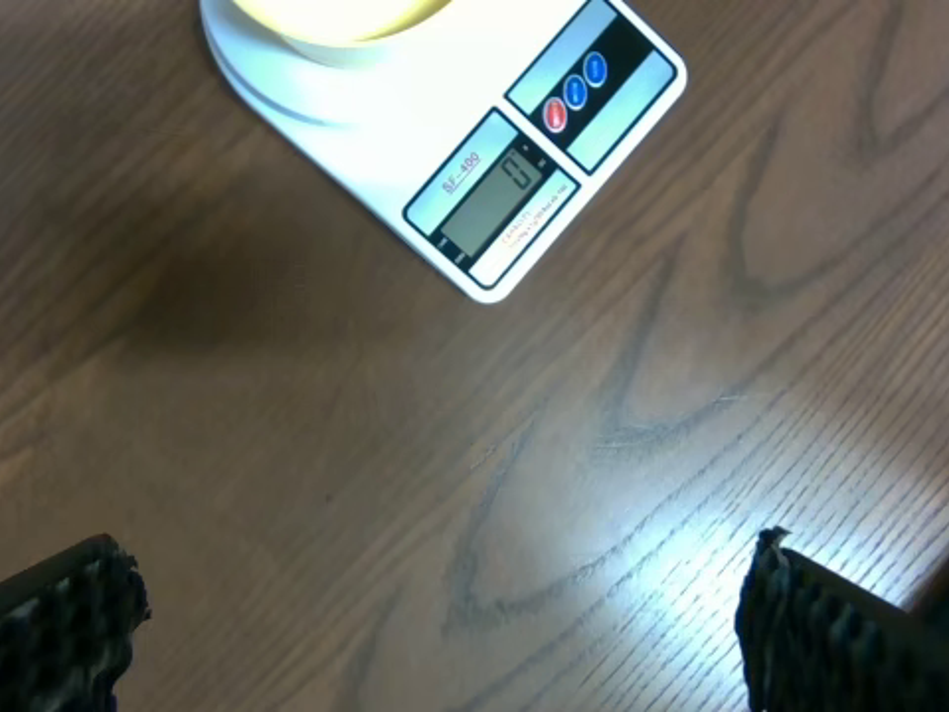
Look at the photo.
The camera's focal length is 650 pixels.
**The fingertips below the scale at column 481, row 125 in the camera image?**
yes

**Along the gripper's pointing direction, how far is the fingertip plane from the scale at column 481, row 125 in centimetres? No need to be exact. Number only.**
24

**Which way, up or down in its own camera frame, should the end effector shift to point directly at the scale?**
up

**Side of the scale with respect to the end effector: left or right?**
right

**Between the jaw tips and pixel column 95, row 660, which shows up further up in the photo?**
the jaw tips

